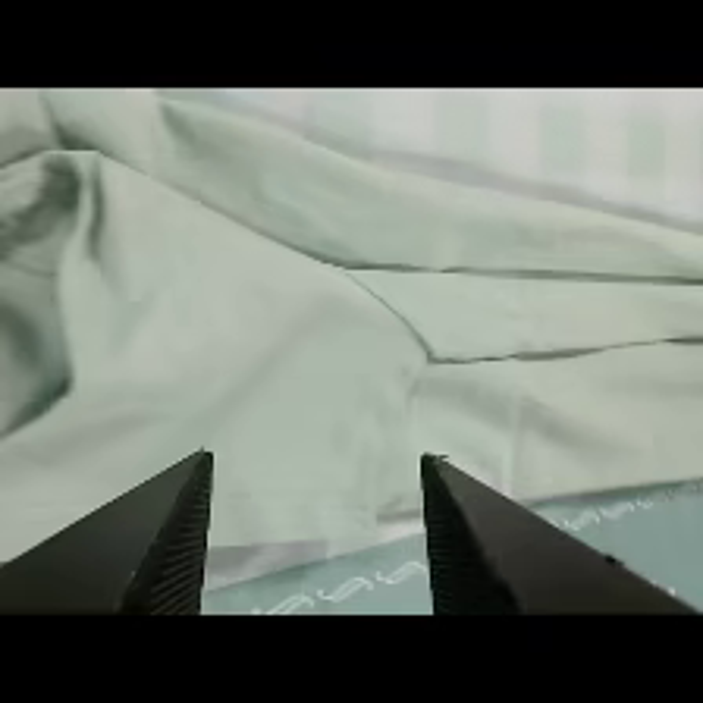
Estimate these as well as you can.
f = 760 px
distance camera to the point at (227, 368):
34 centimeters
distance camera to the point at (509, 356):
43 centimeters
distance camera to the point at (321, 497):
37 centimeters
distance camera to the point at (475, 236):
41 centimeters
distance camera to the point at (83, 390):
30 centimeters
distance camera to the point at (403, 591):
39 centimeters
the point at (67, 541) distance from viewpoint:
8 centimeters
